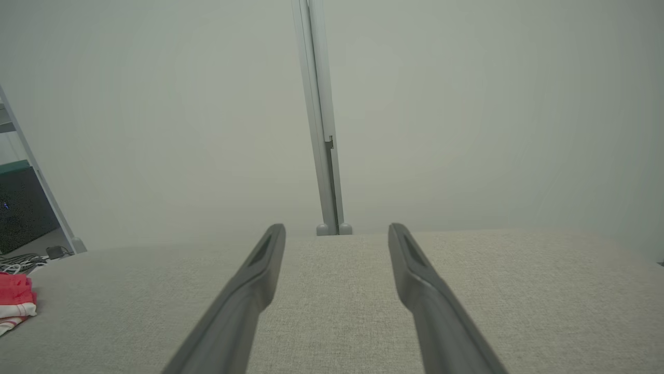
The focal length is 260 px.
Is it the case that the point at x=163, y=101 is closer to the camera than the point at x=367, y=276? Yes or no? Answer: no
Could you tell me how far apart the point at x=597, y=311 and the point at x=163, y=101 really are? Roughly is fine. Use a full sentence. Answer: The point at x=597, y=311 and the point at x=163, y=101 sit about 96 cm from each other.
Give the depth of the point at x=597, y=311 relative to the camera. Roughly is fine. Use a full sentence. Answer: As far as I can tell, the point at x=597, y=311 is 24 cm from the camera.
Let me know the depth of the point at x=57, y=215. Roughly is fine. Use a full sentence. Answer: The distance from the camera to the point at x=57, y=215 is 89 cm.
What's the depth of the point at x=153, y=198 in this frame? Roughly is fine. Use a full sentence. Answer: The point at x=153, y=198 appears at a camera distance of 84 cm.
